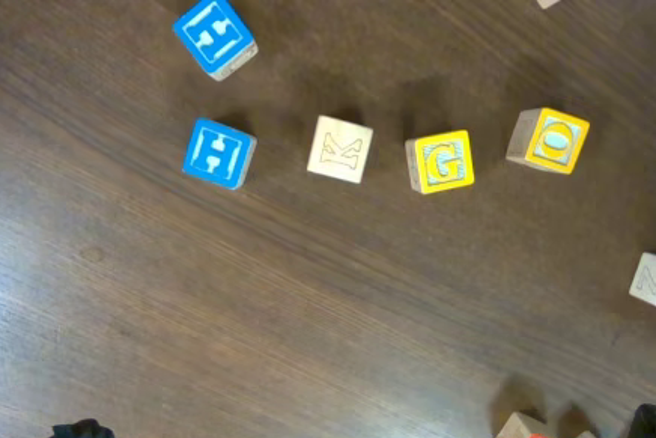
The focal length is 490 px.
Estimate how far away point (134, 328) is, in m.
0.31
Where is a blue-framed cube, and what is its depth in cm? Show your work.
Location: (223, 145)
Endpoints: (190, 144), (248, 164)
Apparent size = √((248 - 190)² + (164 - 144)²) = 61 px
Real size ≈ 3.2 cm
Depth = focal length × real size / apparent size = 490 × 3.2 / 61 = 25.7 cm
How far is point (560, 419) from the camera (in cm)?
35.5
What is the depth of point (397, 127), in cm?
29.6
